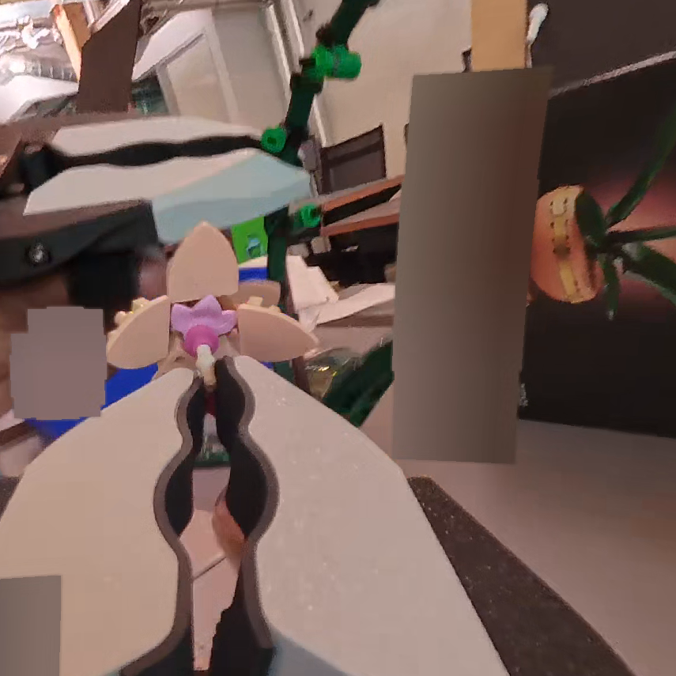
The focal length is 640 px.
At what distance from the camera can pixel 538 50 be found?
505 mm

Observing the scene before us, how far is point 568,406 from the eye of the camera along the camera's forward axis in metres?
0.422

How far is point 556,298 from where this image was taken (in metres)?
0.403

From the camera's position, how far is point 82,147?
0.739ft

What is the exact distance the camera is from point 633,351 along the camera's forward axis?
38.3cm

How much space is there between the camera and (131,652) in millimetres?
62

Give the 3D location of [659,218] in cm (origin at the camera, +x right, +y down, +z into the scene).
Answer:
(14.9, -5.2, 35.3)

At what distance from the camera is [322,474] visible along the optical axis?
0.094 meters

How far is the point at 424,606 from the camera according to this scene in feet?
0.244

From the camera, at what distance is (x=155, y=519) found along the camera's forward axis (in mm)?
80
